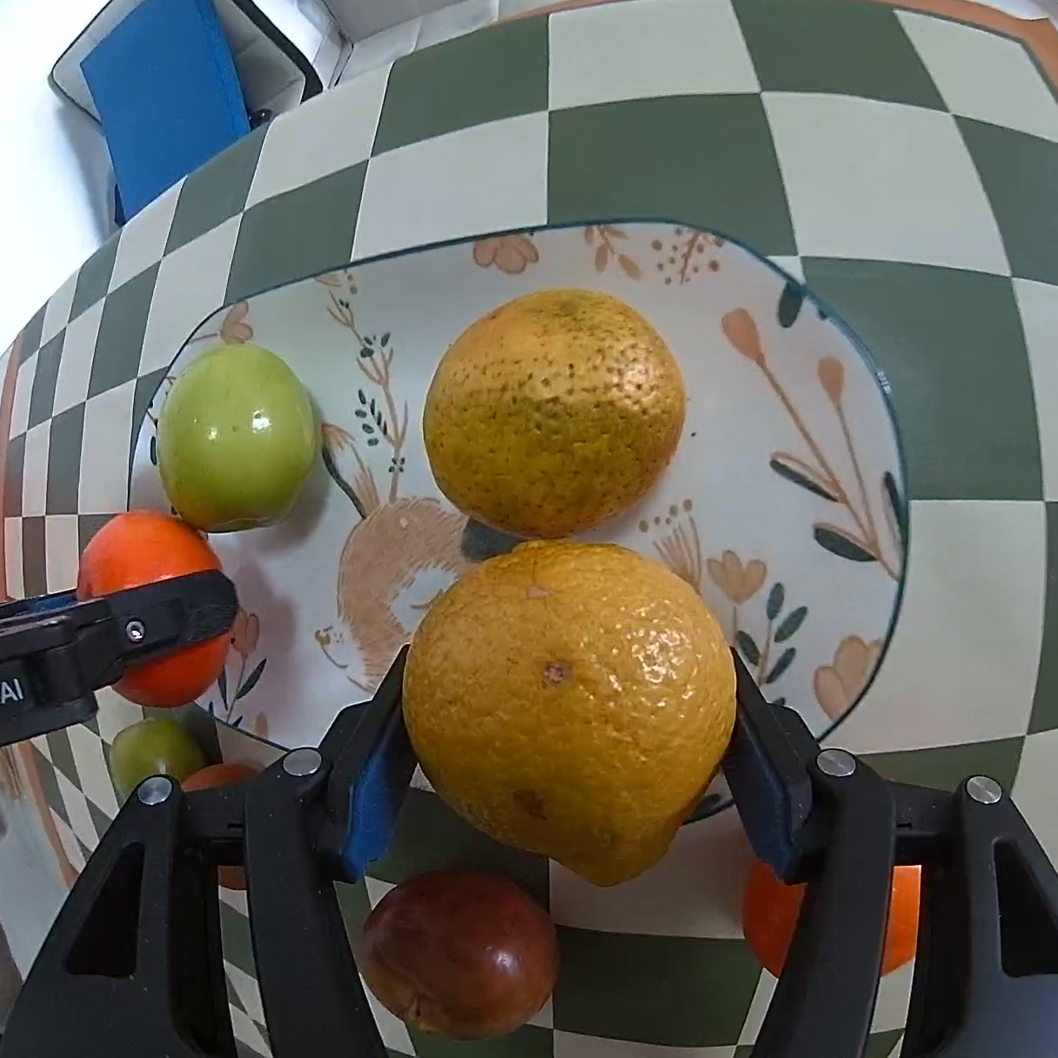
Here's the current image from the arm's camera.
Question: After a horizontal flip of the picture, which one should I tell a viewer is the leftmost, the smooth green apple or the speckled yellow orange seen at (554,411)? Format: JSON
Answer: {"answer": "the speckled yellow orange"}

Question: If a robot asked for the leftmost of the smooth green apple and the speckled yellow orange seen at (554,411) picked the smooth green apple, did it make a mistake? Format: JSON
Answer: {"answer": "no"}

